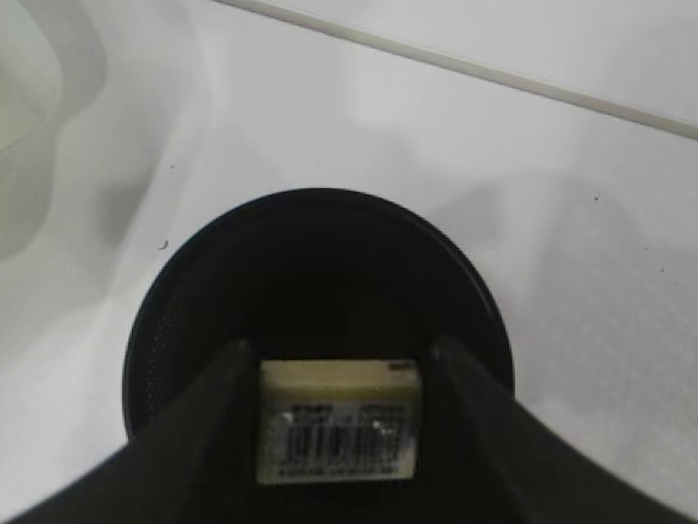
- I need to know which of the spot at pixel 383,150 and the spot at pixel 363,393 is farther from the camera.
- the spot at pixel 383,150
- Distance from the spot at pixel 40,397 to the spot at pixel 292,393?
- 15.9 cm
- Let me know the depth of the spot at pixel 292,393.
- 11.0 cm
